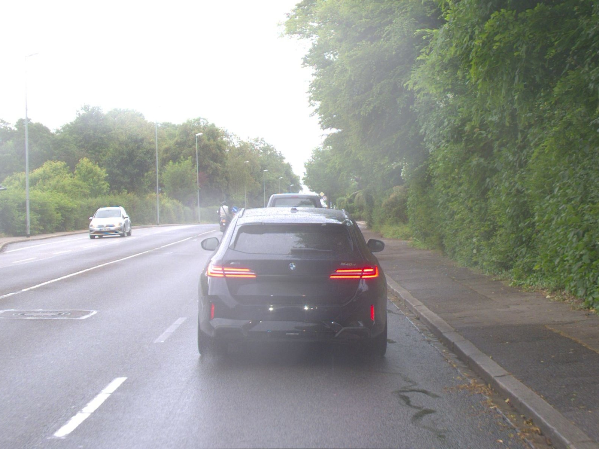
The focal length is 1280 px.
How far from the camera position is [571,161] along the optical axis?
57.9 ft

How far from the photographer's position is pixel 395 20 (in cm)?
3092

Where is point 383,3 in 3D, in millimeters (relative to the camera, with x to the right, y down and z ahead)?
(2066, -5433, 31686)

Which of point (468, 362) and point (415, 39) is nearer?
point (468, 362)

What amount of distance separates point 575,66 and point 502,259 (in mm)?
8249

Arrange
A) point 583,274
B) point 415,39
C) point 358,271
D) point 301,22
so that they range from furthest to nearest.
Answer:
1. point 301,22
2. point 415,39
3. point 583,274
4. point 358,271

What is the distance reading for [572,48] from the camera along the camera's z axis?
530 inches

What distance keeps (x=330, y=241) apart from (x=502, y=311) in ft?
19.5

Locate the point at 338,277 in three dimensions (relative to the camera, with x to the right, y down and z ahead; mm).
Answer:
(358, 480, 11730)

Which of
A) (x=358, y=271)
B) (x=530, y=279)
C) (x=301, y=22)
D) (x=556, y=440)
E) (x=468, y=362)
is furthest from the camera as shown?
(x=301, y=22)

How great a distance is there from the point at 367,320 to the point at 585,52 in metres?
3.65

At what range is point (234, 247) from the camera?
1177 cm

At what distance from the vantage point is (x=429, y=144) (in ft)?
103

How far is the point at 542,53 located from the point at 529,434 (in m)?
7.20

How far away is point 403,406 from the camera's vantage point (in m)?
11.5

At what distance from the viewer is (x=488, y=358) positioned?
486 inches

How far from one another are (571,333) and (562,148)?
4093 mm

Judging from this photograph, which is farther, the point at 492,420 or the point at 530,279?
the point at 530,279

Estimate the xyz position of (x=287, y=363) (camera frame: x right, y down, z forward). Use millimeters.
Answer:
(-110, 1256, 11643)

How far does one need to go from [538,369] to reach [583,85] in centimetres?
352

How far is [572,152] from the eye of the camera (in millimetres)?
17173

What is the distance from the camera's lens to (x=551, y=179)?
18.6 m

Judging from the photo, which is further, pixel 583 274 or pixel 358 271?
pixel 583 274
